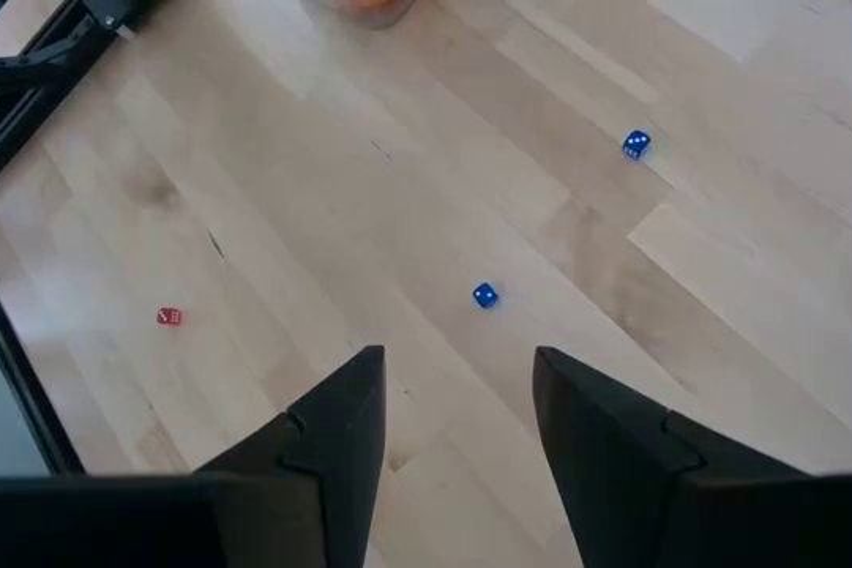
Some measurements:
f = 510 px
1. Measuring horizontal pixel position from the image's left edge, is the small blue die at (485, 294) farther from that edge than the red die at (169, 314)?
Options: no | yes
yes
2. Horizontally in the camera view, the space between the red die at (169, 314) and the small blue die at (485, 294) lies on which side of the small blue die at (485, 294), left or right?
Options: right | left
left
